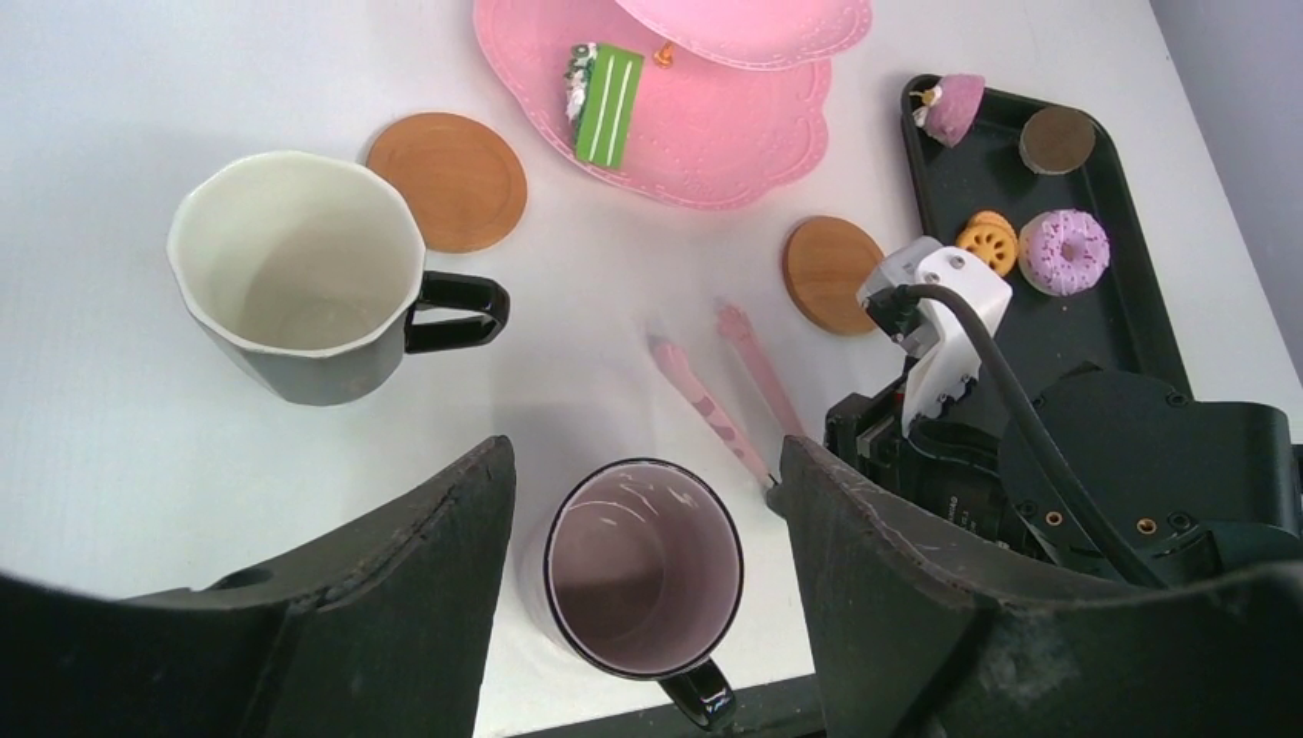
For my lab report, what is the width of the pink donut at (1065,239)? (in meters) Digits only.
0.07
Looking at this photo, what's the depth of the pink donut at (1065,239)? (in meters) Digits only.
0.52
Where along the depth axis is the black tray at (1100,326), counting from the camera? (in meters) Digits only.
0.55
